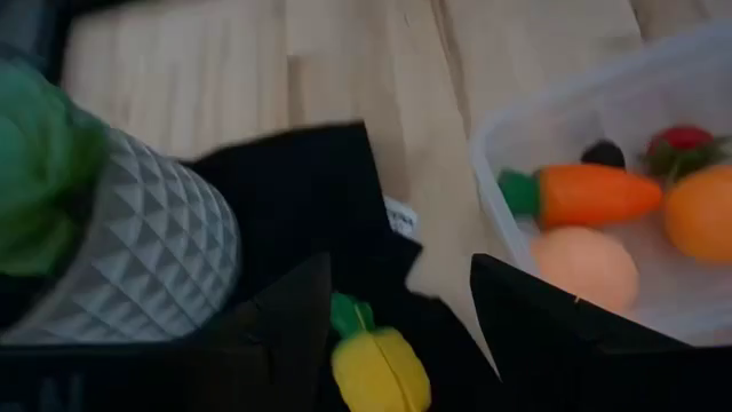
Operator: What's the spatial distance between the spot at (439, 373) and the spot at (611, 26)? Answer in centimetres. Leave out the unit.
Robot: 28.7
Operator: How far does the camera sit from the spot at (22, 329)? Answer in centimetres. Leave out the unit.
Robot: 15.8
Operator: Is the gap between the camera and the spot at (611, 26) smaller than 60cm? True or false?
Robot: True
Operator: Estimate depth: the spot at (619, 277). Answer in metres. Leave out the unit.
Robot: 0.192
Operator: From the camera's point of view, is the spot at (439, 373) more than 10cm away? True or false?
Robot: True
